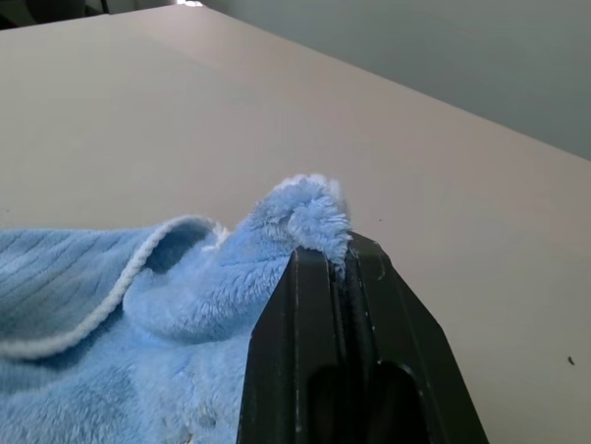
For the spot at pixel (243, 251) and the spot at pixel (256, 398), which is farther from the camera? the spot at pixel (243, 251)
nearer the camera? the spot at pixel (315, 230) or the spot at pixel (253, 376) the spot at pixel (253, 376)
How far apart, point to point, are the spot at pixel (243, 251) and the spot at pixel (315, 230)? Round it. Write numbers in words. one inch
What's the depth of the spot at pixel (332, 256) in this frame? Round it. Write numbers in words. three inches
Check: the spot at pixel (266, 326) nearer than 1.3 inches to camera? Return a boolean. false
